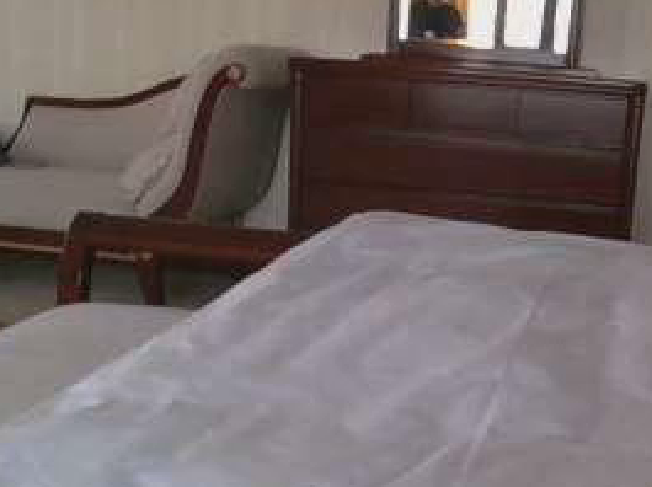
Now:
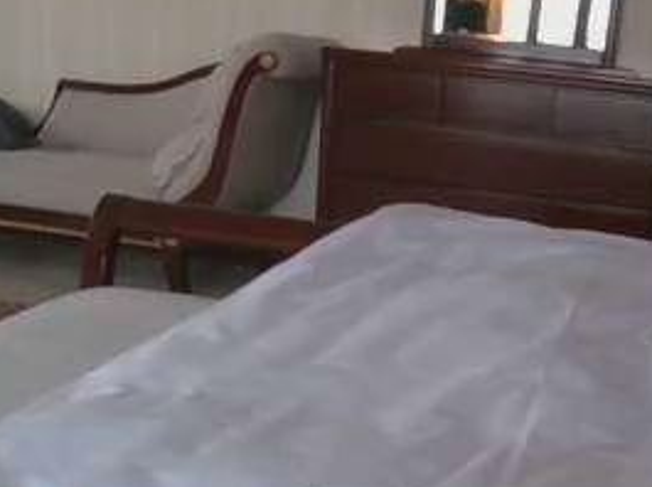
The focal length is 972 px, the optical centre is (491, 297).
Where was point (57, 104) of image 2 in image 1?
[27, 121]
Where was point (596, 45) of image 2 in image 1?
[560, 46]
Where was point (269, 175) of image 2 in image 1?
[240, 186]
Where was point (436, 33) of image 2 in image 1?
[402, 39]
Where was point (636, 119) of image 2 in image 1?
[599, 118]
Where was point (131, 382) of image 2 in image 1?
[112, 394]
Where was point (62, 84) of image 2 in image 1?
[31, 102]
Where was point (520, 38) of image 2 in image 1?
[485, 41]
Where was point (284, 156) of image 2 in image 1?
[255, 165]
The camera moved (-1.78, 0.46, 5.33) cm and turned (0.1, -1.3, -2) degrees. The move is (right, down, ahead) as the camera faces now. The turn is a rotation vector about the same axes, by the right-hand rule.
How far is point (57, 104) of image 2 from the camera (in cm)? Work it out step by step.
Same point in image 1: (27, 121)
Lens distortion: small
Corrected for the turn = (27, 121) rotated by (-0.1, 1.3, 2) degrees = (60, 109)
Shift in y = 109 - 104 = 5 px, too small to triangulate
Depth by eye ≈ 360.5 cm
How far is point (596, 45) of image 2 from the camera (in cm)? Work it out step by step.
Same point in image 1: (560, 46)
Lens distortion: small
Corrected for the turn = (560, 46) rotated by (-0.1, 1.3, 2) degrees = (591, 50)
Shift in x = 591 - 596 = -5 px, too small to triangulate
Depth by eye ≈ 336.8 cm
